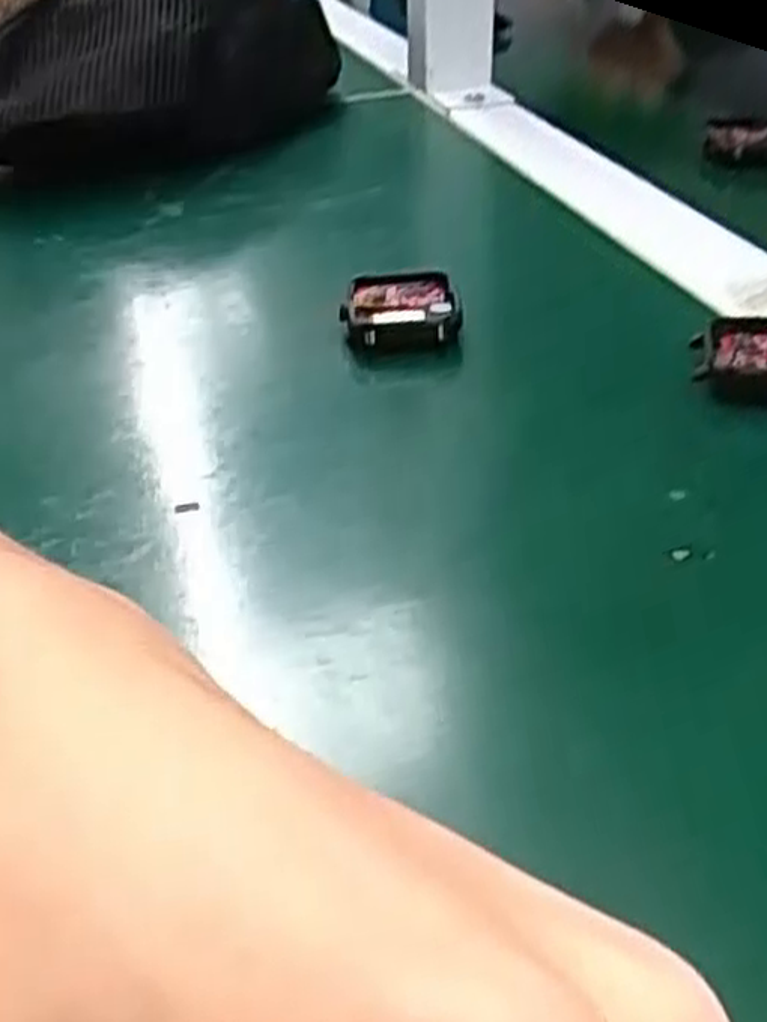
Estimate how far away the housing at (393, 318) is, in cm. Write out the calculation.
Opposite edges: (338, 318), (462, 308)
Physical span ≈ 4.1 cm
Apparent span = √((462 - 338)² + (318 - 308)²) = 124 px
Focal length ≈ 1120 px
Distance from the camera = focal length × physical span / apparent span = 1120 × 4.1 / 124 = 37.0 cm
